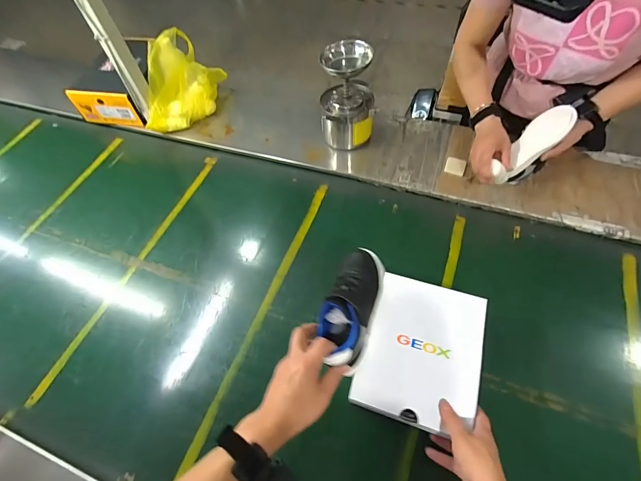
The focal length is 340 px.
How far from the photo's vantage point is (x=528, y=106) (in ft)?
2.708

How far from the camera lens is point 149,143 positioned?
1.009 metres

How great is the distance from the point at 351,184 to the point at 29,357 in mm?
860

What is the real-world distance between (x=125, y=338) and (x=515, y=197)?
93.3cm

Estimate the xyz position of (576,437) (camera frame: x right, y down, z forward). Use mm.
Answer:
(427, 329, 561)

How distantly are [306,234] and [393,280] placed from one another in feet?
0.897

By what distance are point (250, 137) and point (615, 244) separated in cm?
94.6

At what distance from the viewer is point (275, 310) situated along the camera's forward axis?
70.0 centimetres

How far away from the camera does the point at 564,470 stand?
545 millimetres

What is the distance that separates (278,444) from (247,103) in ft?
3.093

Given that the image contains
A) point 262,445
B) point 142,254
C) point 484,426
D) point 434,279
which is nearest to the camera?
point 262,445

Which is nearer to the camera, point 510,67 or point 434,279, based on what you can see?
point 434,279

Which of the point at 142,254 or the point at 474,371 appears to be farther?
the point at 142,254

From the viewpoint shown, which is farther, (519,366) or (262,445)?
(519,366)

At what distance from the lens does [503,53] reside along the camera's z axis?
848 mm

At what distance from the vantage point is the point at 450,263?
747mm

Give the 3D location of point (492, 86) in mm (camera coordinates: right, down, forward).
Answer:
(464, -416, 903)

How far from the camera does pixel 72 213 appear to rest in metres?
0.925

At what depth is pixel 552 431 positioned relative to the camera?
57.0 centimetres

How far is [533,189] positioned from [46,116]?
151.9 centimetres

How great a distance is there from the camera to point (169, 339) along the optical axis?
0.716m

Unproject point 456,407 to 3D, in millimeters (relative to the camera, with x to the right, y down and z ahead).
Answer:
(208, 255, 514)

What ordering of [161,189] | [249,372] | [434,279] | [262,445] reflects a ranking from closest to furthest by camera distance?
[262,445]
[249,372]
[434,279]
[161,189]
